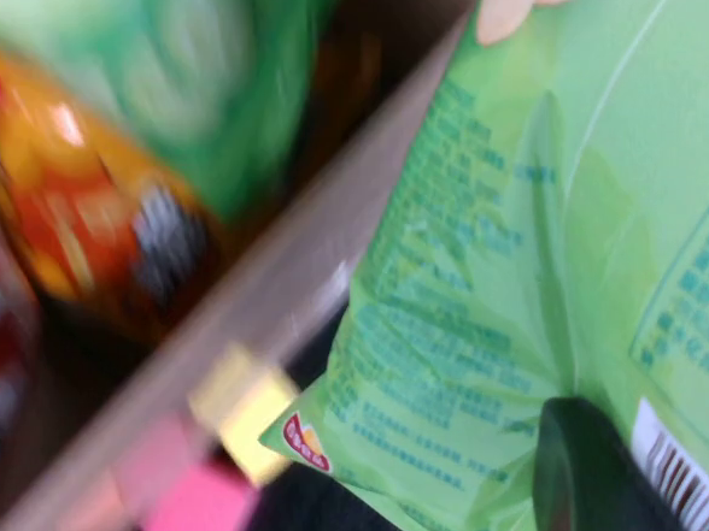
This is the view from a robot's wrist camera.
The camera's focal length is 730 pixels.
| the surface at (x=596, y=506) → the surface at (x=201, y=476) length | 31.2 cm. |
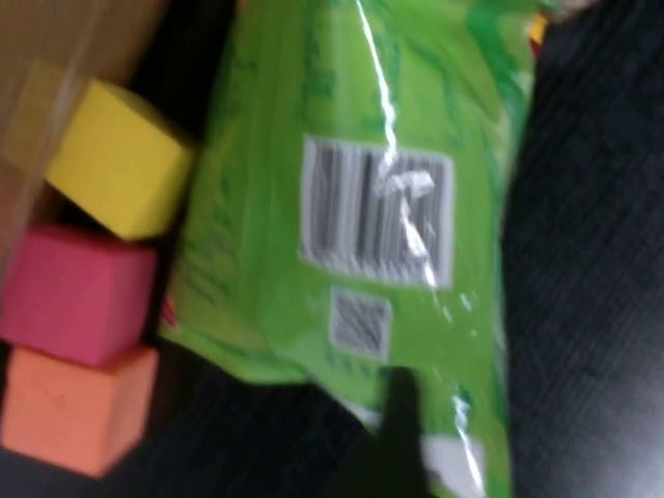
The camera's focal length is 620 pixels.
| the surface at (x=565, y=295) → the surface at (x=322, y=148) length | 10.8 cm. |
